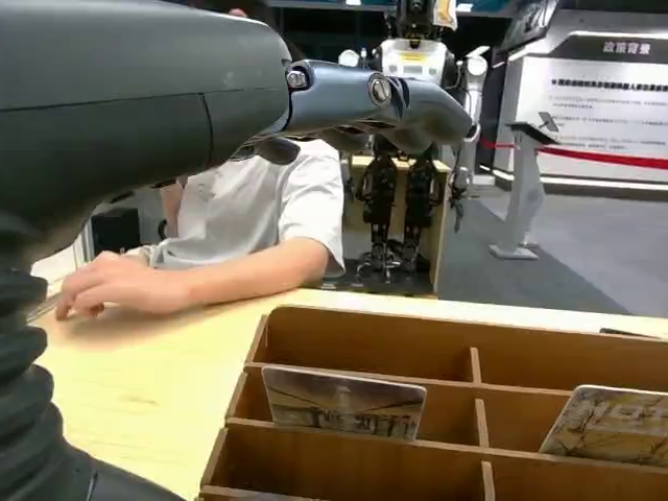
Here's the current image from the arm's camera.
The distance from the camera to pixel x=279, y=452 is 0.16 metres.
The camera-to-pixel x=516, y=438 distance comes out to 0.17 metres.
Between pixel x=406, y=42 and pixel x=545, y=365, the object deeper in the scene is pixel x=406, y=42.
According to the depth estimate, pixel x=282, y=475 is 0.16 metres from the camera.
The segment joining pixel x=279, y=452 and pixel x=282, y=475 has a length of 0.01 metres.
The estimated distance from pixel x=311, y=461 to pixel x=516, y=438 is 0.08 metres.
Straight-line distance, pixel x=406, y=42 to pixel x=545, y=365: 1.93 metres.
